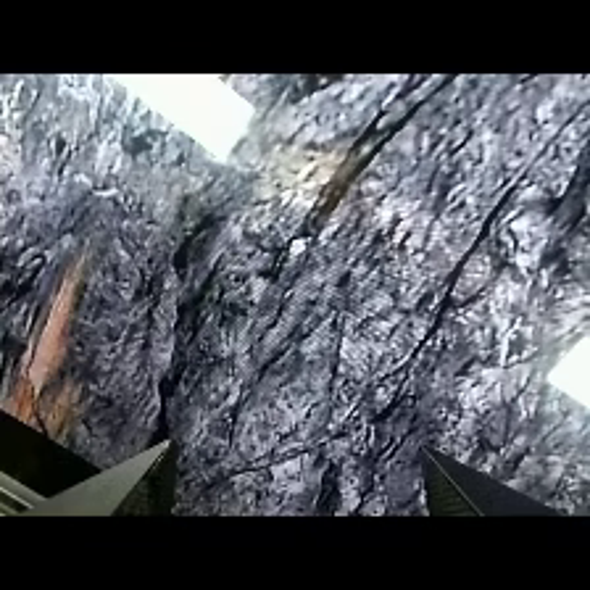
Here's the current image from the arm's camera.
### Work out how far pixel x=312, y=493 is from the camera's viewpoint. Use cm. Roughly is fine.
Its depth is about 33 centimetres.

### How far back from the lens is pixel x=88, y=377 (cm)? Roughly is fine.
The camera is 32 centimetres from pixel x=88, y=377.

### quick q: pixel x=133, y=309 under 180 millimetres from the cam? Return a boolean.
False

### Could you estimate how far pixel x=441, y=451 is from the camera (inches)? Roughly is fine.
I'd estimate 12 inches.

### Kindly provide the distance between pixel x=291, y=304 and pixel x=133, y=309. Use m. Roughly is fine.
It's about 0.08 metres.

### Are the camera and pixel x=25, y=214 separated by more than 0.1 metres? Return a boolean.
True

